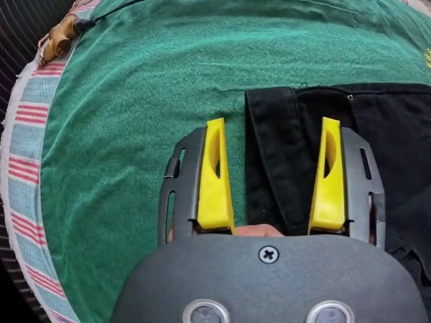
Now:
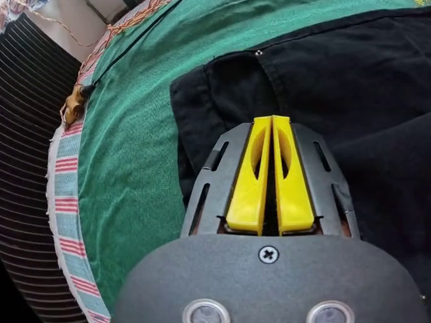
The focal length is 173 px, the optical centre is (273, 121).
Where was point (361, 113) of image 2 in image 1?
[396, 134]
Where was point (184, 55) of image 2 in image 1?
[232, 26]
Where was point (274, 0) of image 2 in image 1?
[327, 13]
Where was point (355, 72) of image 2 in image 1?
[395, 102]
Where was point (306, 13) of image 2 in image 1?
[353, 37]
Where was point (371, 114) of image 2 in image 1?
[401, 136]
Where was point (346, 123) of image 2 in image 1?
[388, 139]
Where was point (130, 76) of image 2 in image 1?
[149, 25]
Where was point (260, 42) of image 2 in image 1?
[320, 48]
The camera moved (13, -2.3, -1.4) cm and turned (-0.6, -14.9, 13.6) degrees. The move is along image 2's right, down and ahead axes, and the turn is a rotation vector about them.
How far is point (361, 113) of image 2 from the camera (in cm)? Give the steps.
Match in image 1: (396, 134)
Lens distortion: too large to triangulate
Depth ≈ 17.6 cm
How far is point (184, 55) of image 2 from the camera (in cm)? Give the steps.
Match in image 1: (232, 26)
Lens distortion: too large to triangulate
Depth ≈ 28.4 cm
